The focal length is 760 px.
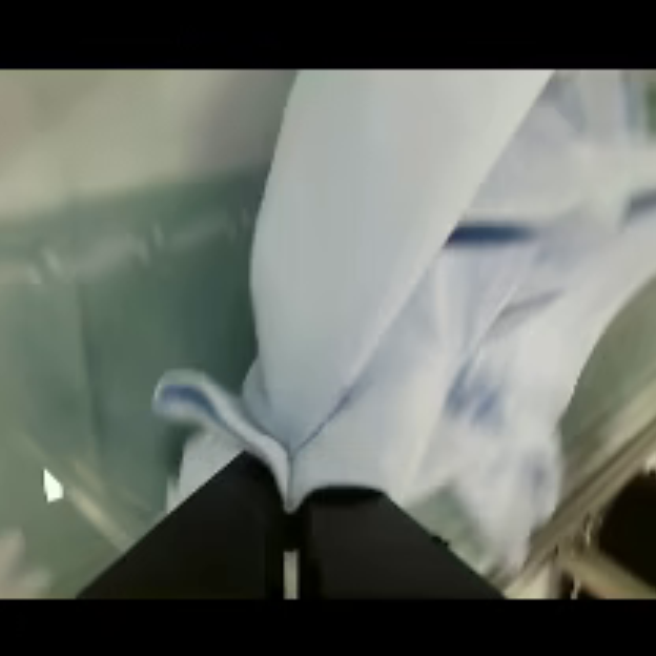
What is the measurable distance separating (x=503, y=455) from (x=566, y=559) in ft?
0.456

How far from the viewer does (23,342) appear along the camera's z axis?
0.210 m

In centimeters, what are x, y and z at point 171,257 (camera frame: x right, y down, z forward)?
(-5.0, -2.3, 24.1)

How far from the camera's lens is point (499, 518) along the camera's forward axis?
48.7 cm

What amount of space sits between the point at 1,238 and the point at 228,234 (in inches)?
3.13

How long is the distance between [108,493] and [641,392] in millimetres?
519

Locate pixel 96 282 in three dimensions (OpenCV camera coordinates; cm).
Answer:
(-6.9, -1.4, 22.3)

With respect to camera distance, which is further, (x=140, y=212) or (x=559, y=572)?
(x=559, y=572)

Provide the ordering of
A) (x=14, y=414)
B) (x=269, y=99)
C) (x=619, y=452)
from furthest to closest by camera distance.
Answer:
(x=619, y=452) → (x=269, y=99) → (x=14, y=414)

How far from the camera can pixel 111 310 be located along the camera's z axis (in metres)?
0.229

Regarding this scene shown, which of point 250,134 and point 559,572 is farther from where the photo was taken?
point 559,572

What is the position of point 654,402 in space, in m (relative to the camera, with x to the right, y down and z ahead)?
(0.287, 0.065, 0.673)

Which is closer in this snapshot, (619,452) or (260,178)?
(260,178)

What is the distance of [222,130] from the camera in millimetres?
245

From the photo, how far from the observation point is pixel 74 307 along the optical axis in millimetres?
219

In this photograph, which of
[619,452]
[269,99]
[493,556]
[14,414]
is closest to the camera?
[14,414]

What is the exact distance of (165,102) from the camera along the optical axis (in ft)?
0.745

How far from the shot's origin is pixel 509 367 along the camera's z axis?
438 mm

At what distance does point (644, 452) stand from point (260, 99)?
53.3 cm

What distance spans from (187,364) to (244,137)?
0.079 metres

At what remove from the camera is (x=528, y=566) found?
0.525 m

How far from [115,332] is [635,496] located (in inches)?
19.98

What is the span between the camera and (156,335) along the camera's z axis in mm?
244
